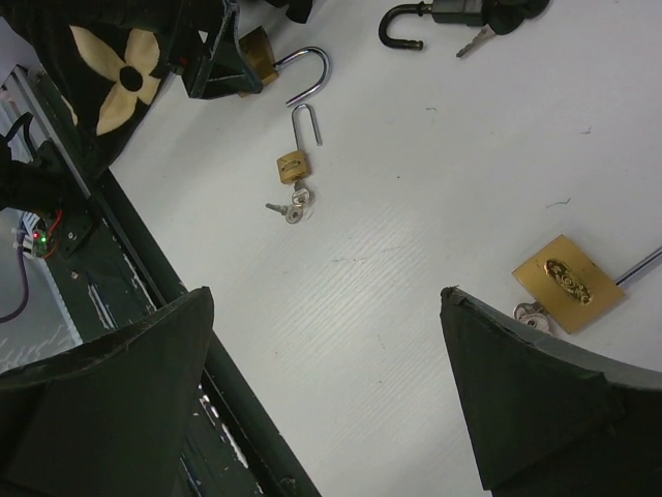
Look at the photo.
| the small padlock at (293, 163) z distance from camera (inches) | 15.8 |
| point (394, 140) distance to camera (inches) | 14.7 |
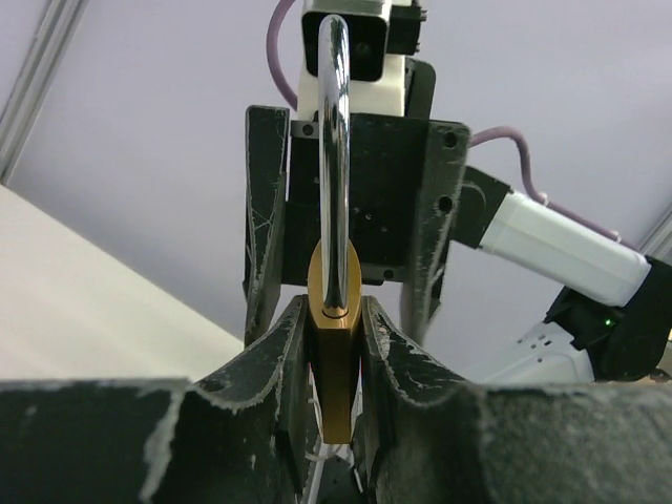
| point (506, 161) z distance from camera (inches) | 26.4 |
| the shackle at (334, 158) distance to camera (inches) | 4.4 |
